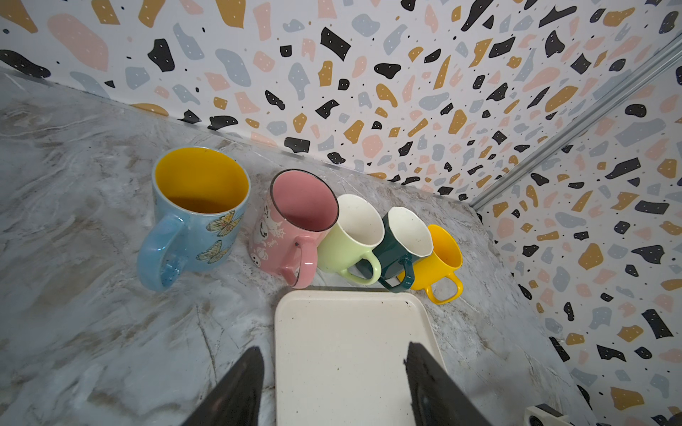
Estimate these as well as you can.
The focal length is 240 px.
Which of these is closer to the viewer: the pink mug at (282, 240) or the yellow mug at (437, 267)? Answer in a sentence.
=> Comparing the pink mug at (282, 240) with the yellow mug at (437, 267), the nearer to the camera is the pink mug.
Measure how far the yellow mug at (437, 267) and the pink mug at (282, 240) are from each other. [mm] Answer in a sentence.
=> The 3D distance between the yellow mug at (437, 267) and the pink mug at (282, 240) comes to 256 millimeters.
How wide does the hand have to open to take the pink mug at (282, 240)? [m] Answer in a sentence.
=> To grasp the pink mug at (282, 240), the gripper must open about 0.072 meters.
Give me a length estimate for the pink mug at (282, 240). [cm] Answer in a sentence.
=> Based on the photo, the length of the pink mug at (282, 240) is estimated at 13.4 centimeters.
